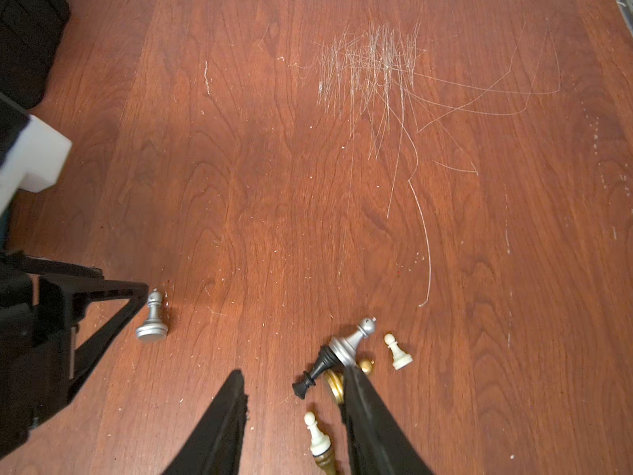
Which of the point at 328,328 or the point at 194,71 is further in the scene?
the point at 194,71

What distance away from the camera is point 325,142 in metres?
0.29

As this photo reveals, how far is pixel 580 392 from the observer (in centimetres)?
22.1

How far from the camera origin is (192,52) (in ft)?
1.09

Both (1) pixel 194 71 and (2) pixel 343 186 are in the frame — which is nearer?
(2) pixel 343 186

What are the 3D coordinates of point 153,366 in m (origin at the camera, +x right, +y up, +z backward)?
(-0.142, -0.104, -0.223)

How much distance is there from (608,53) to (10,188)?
537 millimetres

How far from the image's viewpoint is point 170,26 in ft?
1.14

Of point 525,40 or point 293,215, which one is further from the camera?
point 525,40

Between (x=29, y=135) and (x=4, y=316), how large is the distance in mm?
78

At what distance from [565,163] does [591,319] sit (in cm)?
13.9

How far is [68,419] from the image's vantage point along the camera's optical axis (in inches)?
8.30

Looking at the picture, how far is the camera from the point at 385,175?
0.27 m

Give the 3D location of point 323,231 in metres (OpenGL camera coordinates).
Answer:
(0.005, 0.006, -0.258)

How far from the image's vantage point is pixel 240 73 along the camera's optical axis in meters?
0.32

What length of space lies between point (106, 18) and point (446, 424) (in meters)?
0.60

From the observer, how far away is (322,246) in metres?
0.25

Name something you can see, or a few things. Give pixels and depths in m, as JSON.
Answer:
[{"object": "white pawn", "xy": [315, 431], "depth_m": 0.201}]
